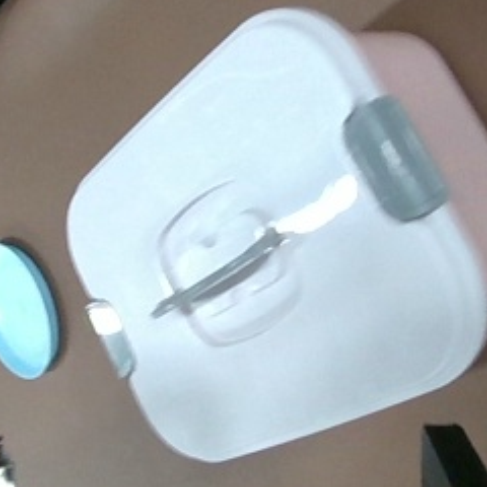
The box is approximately 24 centimetres in width.
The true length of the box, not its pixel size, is 34 centimetres.
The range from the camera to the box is 48 centimetres.
